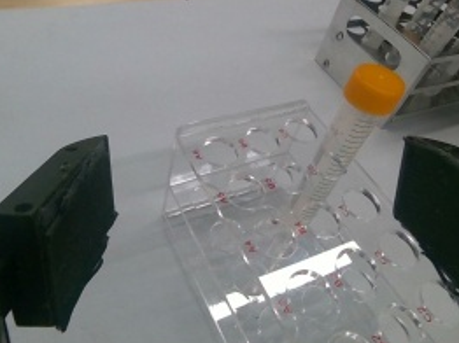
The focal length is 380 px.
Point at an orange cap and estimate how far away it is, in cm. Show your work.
Location: (374, 86)
Edges: (351, 78), (396, 101)
Size in the image = √((396 − 351)² + (101 − 78)²) = 51 px
Actual size ≈ 1.9 cm
Depth = focal length × actual size / size in the image = 380 × 1.9 / 51 = 14.2 cm
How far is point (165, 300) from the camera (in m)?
0.195
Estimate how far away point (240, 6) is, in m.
0.431
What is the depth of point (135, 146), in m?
0.262
